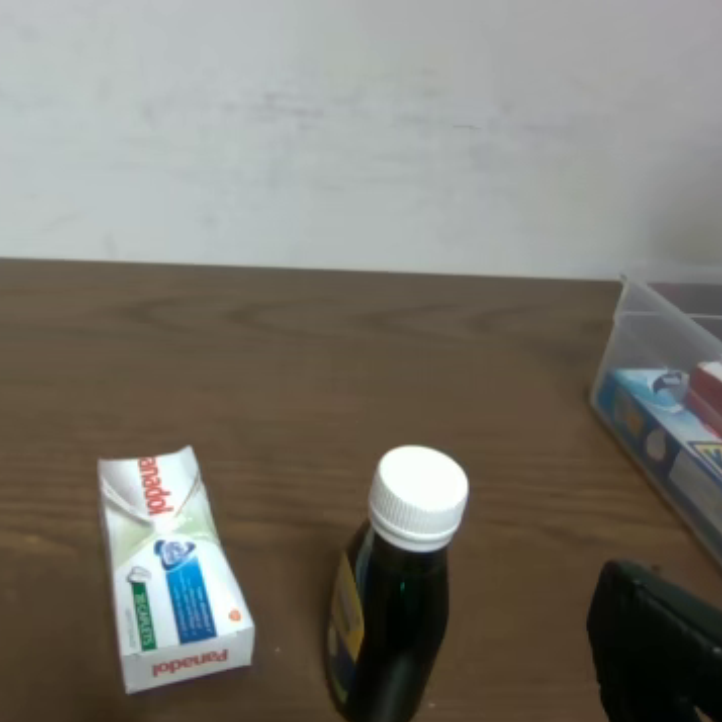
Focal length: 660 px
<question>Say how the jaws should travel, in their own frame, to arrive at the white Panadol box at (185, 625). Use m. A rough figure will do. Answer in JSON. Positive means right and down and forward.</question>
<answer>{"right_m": -0.03, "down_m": 0.13, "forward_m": 0.11}</answer>
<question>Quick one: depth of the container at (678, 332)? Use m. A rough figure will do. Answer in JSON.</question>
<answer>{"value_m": 0.36}</answer>
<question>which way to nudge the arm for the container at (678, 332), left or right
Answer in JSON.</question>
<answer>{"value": "right"}</answer>
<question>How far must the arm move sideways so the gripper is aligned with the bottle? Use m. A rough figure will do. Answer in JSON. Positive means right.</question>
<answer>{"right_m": 0.04}</answer>
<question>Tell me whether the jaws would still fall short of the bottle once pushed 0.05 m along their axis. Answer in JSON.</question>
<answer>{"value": true}</answer>
